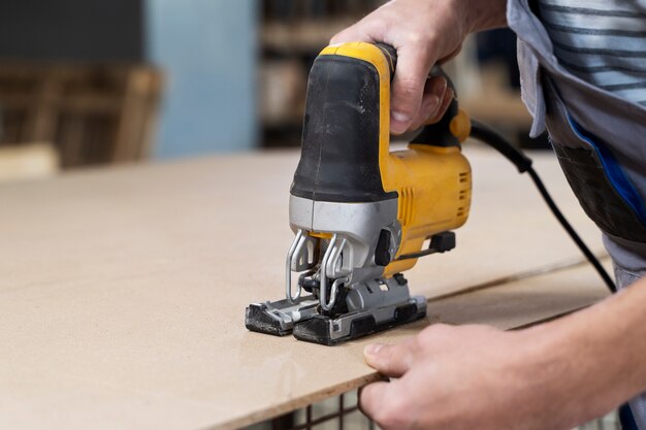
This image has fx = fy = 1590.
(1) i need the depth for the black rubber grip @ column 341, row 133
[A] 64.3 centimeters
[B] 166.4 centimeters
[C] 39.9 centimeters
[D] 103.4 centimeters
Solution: [D] 103.4 centimeters
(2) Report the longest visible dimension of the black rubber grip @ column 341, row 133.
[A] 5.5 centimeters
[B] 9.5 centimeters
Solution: [B] 9.5 centimeters
